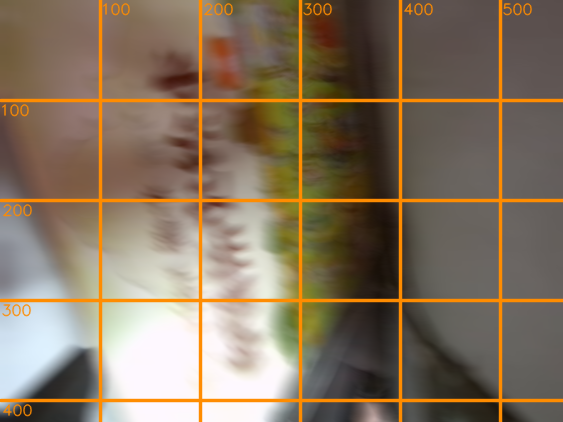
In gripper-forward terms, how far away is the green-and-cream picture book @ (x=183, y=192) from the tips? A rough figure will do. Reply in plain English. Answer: 6cm forward.
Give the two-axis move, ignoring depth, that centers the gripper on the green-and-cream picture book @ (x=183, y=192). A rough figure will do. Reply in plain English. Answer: Go 3cm to the left and 2cm up.
